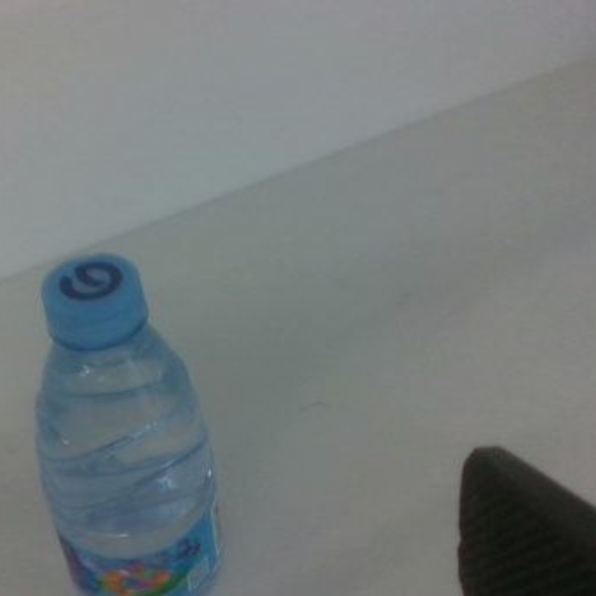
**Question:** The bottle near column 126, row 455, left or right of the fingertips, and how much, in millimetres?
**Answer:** It's 28 millimetres left.

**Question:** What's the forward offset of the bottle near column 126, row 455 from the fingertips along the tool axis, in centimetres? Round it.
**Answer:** 13 centimetres along the approach axis.

